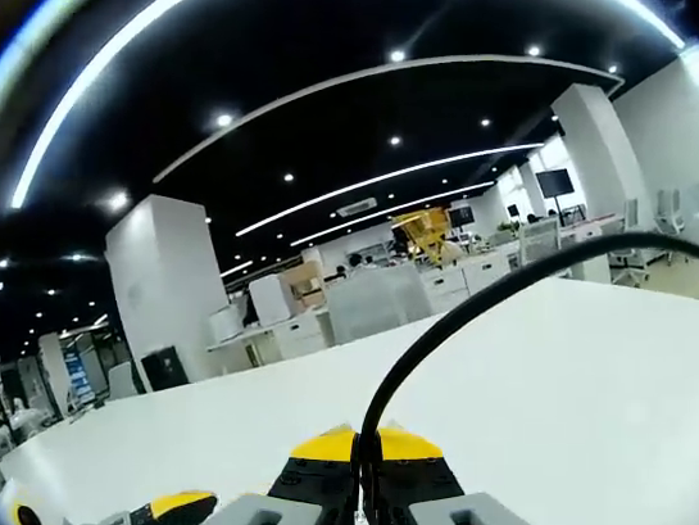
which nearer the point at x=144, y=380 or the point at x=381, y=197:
The point at x=144, y=380.
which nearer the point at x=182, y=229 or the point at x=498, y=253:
The point at x=498, y=253.
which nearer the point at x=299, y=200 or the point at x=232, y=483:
The point at x=232, y=483.
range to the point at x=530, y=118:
3.65 metres.
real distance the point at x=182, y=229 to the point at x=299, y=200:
2.71 metres.
